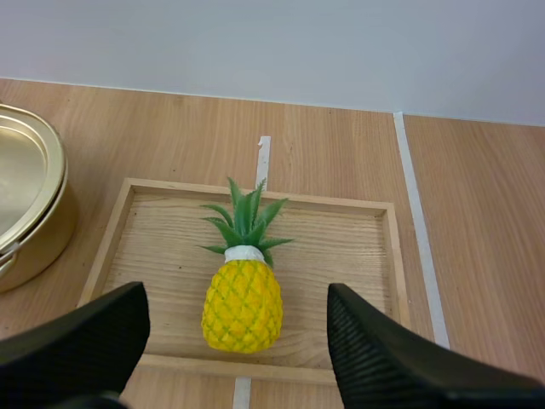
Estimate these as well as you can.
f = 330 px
<question>How far into the scene is the point at (142, 330), counting from the camera?</question>
<answer>Roughly 11.4 centimeters.</answer>
<question>Is the point at (199, 26) less than 55 centimeters away from where the picture was taken?</question>
<answer>Yes</answer>
<question>depth from camera for the point at (153, 59)</question>
<answer>It's 37.1 centimeters away.</answer>
<question>How far is the point at (70, 338) from the point at (153, 59)?</question>
<answer>About 36.8 centimeters.</answer>
<question>How far away from the viewer does the point at (186, 338) sit?</question>
<answer>25.8 centimeters from the camera.</answer>
<question>Is the point at (387, 141) nearer the camera than the point at (70, 338) is?</question>
<answer>No</answer>
<question>Tell me the distance between the camera and the point at (288, 95).</question>
<answer>Maybe 40.5 centimeters.</answer>
<question>Let me check the distance from the point at (186, 338) to the point at (288, 95).</question>
<answer>29.4 centimeters</answer>
